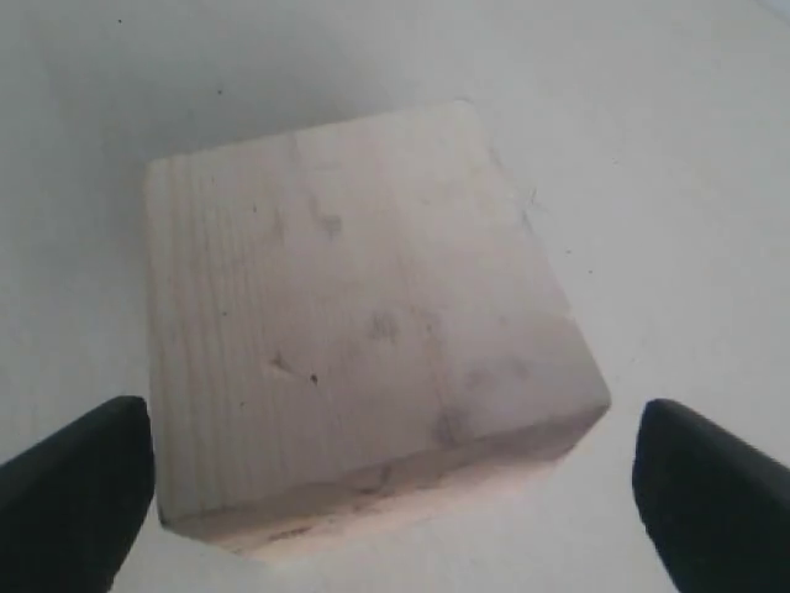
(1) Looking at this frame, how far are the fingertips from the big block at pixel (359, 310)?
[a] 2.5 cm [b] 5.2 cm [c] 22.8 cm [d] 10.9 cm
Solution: a
